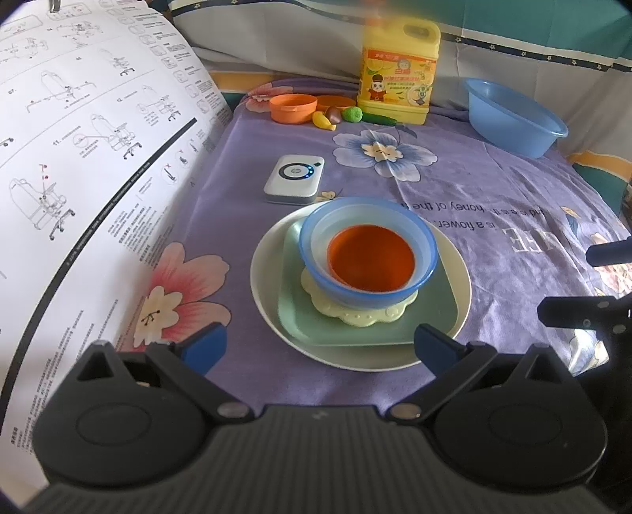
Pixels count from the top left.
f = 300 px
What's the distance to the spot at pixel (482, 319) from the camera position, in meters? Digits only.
0.224

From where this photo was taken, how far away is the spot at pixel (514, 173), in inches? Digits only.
17.3

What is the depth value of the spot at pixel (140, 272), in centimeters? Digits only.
27.7

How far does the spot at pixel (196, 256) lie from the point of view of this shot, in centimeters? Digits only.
28.1

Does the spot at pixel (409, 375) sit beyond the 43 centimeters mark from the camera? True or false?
False.

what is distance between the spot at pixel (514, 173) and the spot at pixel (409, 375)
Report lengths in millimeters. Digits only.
452

